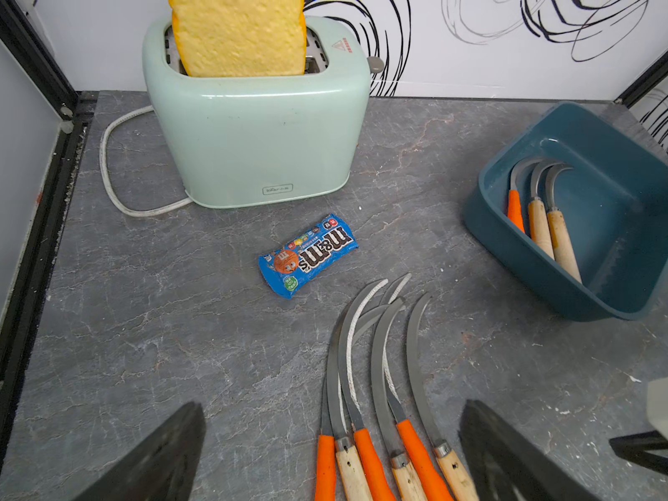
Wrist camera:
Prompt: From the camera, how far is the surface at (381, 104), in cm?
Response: ~53 centimeters

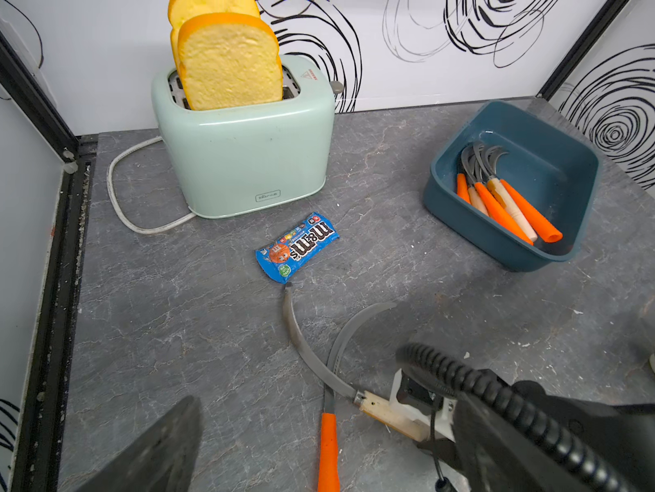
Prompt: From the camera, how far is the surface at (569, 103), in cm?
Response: ~78 centimeters

